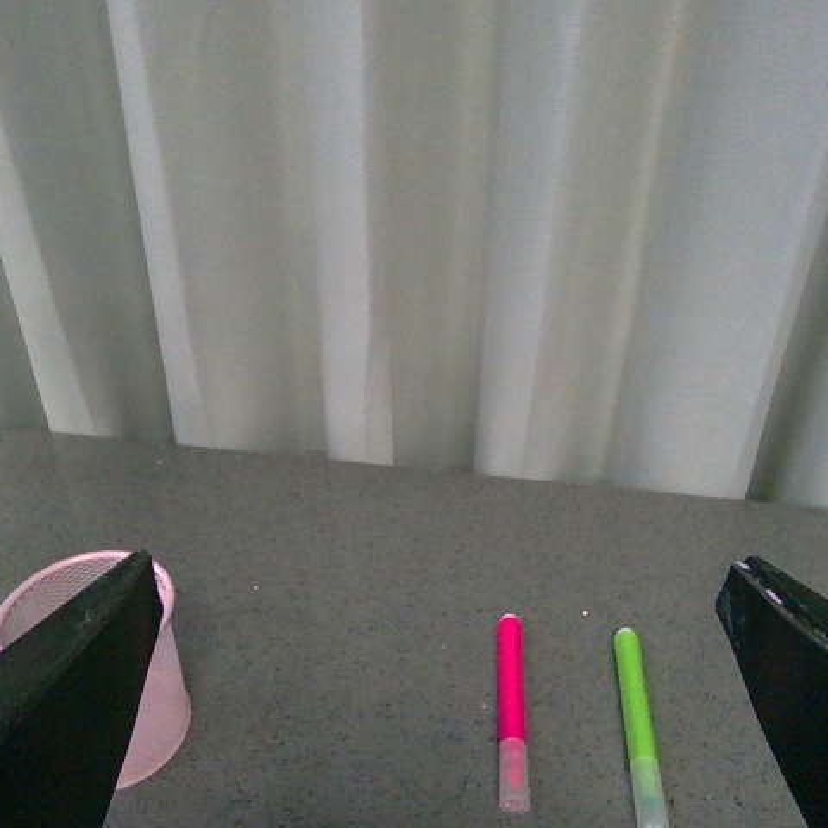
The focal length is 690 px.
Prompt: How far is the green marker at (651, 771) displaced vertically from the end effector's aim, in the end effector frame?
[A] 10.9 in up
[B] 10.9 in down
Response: B

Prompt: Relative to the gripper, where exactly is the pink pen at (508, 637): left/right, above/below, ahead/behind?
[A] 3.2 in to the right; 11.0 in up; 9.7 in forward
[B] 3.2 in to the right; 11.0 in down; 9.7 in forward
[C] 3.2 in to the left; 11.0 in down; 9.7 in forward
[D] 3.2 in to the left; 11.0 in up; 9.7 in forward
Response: B

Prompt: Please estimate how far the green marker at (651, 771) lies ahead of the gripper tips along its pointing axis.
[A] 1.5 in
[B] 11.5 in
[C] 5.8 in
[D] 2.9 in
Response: C

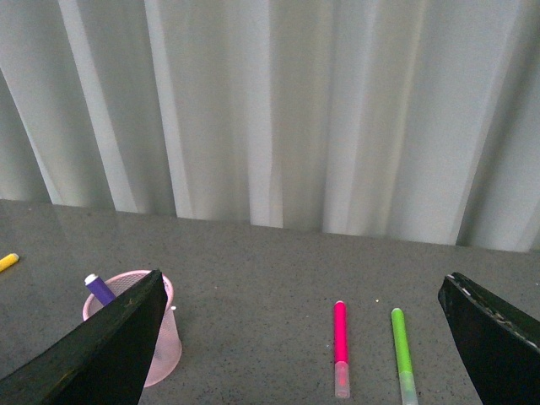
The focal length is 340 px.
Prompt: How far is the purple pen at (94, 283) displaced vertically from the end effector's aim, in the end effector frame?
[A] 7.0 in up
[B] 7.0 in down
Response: B

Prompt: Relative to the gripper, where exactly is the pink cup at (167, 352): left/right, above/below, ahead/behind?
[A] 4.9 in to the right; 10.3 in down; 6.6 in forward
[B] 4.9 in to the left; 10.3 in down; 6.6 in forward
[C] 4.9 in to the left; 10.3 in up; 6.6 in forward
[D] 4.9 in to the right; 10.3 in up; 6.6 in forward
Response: B

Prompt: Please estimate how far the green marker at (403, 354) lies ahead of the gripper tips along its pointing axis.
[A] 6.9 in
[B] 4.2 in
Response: A

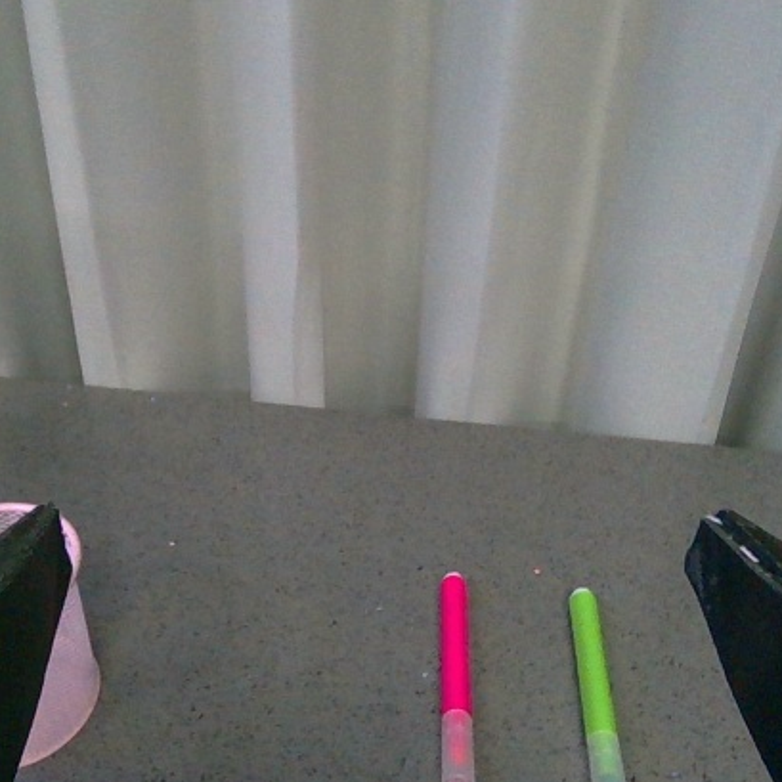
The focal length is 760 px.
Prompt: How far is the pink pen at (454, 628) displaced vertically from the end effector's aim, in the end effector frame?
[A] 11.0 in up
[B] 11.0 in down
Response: B

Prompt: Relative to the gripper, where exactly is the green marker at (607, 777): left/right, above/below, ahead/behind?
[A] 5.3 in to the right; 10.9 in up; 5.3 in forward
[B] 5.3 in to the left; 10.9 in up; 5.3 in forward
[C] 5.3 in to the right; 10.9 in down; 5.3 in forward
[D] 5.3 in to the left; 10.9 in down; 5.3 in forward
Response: C

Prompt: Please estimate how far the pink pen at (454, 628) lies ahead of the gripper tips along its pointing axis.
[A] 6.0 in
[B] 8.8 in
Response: B

